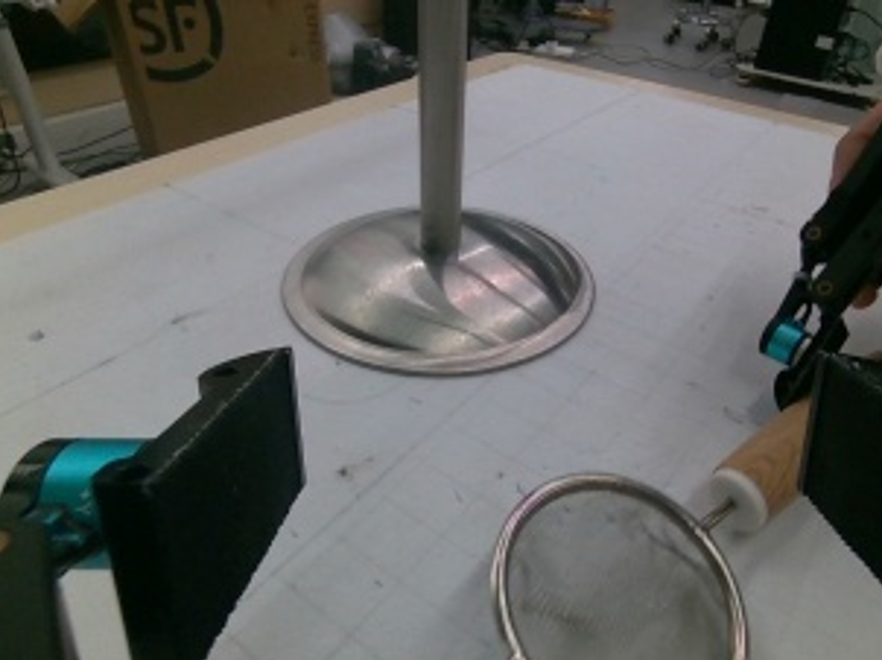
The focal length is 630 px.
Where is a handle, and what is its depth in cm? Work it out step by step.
Pixel: (757, 474)
Endpoints: (749, 442), (794, 495)
Size in the image = sqrt((794 - 749)**2 + (495 - 442)**2) = 70 px
True size ~ 2.0 cm
Depth = focal length * true size / size in the image = 630 * 2.0 / 70 = 18.0 cm
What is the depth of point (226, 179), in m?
0.39
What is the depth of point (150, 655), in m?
0.07
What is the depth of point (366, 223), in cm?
34.4
